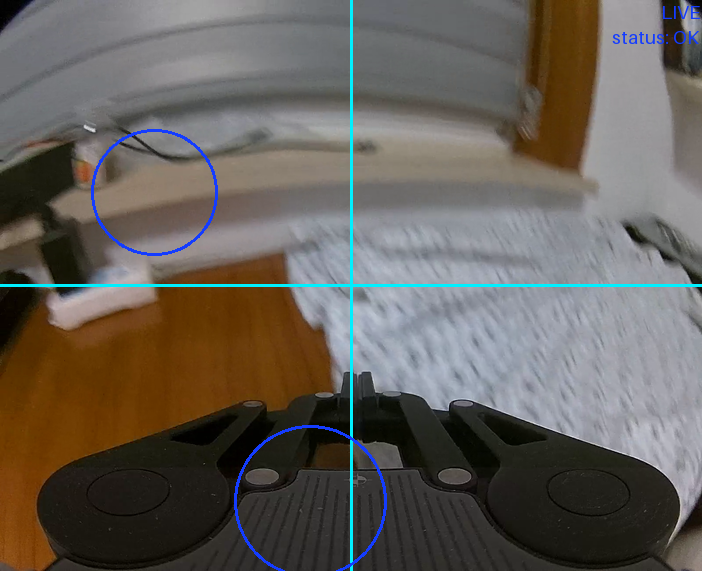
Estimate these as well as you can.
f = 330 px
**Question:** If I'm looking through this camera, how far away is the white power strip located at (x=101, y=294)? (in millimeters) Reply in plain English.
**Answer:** Seen from the camera, the white power strip located at (x=101, y=294) lies at a depth of 244 mm.

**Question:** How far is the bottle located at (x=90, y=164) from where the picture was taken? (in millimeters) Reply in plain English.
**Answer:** The depth at the bottle located at (x=90, y=164) is 217 mm.

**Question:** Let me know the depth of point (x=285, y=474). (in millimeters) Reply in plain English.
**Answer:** The depth at point (x=285, y=474) is 61 mm.

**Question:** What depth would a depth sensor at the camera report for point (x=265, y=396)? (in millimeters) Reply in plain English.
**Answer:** The estimated depth of point (x=265, y=396) from the camera is 207 mm.

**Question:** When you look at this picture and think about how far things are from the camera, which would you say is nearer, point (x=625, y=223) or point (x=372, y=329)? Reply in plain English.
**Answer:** Between point (x=625, y=223) and point (x=372, y=329), the lens is nearest to point (x=372, y=329).

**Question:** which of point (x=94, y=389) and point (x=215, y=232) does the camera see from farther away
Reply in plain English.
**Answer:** Depth comparison of point (x=94, y=389) and point (x=215, y=232): the farther is point (x=215, y=232).

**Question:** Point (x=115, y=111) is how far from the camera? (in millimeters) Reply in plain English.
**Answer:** The distance from the camera to point (x=115, y=111) comes out to 259 mm.

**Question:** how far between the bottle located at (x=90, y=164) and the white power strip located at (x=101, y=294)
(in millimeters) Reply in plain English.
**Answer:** Taking depth into account, the bottle located at (x=90, y=164) and the white power strip located at (x=101, y=294) are 127 mm apart.

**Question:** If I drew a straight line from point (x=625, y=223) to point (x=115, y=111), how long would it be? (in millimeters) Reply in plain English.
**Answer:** The direct distance between point (x=625, y=223) and point (x=115, y=111) works out to 980 mm.

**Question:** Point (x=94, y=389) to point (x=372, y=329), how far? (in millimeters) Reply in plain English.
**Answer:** As the crow flies, point (x=94, y=389) to point (x=372, y=329) is 229 mm.

